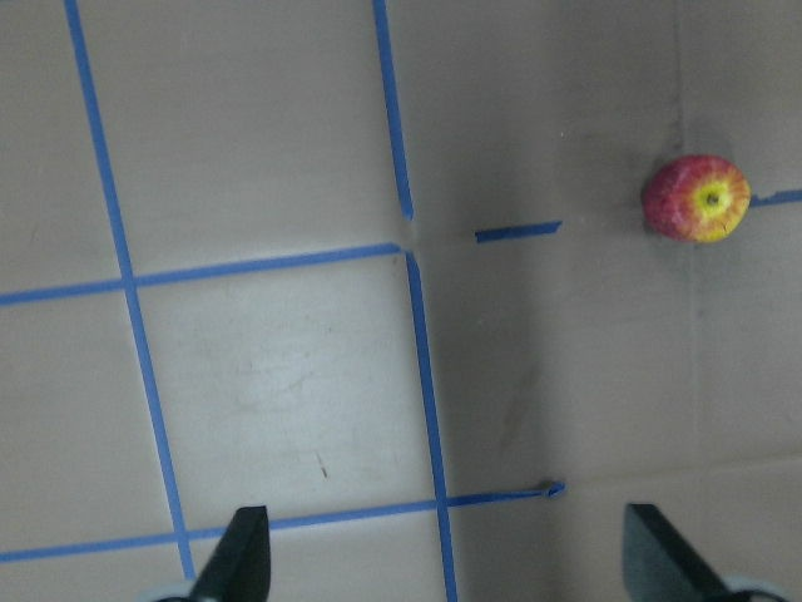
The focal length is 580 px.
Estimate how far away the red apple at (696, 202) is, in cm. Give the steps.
Physical span ≈ 6.3 cm
Opposite edges: (696, 156), (696, 241)
Span in the image = 241 − 156 = 85 px
Depth = focal length × physical span ÷ span in the image = 580 × 6.3 ÷ 85 = 43.0 cm
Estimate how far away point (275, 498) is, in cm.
52.4
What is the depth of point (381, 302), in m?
0.496
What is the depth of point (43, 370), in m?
0.498
